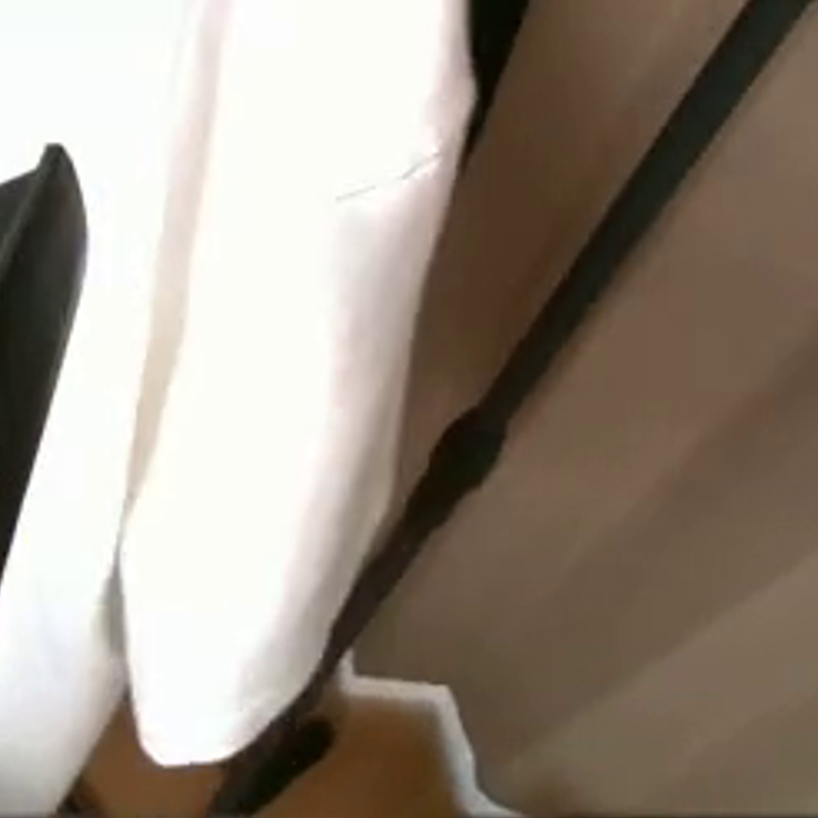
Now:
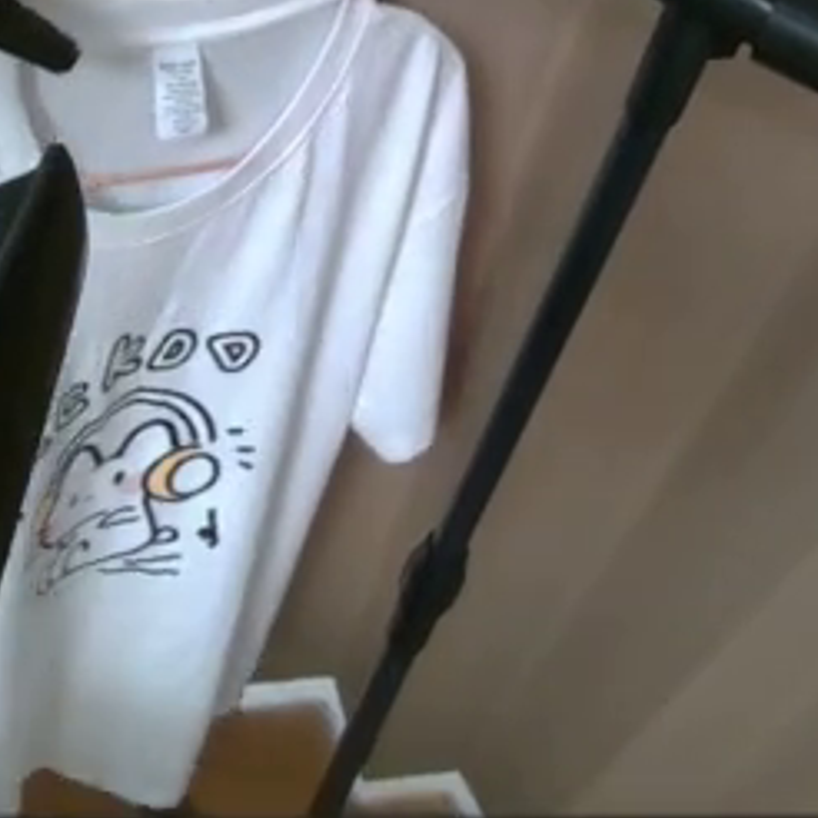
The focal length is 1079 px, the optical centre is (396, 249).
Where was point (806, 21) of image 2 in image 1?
out of view
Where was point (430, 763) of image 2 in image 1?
[419, 676]
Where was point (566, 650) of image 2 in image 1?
[577, 588]
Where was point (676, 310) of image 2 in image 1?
[761, 257]
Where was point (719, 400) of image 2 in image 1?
[787, 359]
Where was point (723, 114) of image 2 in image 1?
out of view
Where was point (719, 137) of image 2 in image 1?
out of view
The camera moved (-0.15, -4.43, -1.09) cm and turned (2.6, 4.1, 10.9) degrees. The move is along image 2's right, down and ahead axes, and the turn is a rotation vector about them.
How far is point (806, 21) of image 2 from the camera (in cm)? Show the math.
Match in image 1: out of view, so can't triangulate
Depth by eye ≈ 33.1 cm
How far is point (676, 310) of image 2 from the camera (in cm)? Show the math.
Match in image 1: (761, 257)
Lens distortion: small
Without the rotation = (761, 257) rotated by (-2.6, -4.1, -10.9) degrees = (677, 245)
Shift in y = 245 − 310 = -65 px
Pixels from centre = 245 − 249 = -4 px
Depth = (focal length × move down − pixels from centre × move ahead) / shift = (1079 × (-4.43) − (-4) × (-1.09)) / (-65) = (-4779.97 − 4.36) / (-65) = -4784.33 / (-65) = 73.6 cm
